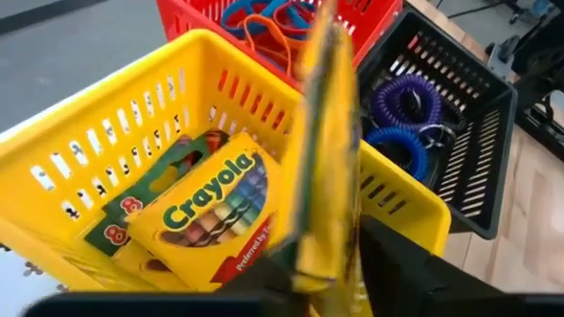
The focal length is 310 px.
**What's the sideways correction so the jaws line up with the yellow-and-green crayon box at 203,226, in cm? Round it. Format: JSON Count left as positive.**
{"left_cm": 6}

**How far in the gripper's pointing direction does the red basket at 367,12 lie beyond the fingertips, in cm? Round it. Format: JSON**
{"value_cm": 18}

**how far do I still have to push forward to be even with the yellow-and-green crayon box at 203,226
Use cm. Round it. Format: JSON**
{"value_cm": 3}

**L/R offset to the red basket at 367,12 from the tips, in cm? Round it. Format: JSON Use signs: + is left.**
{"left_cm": -4}

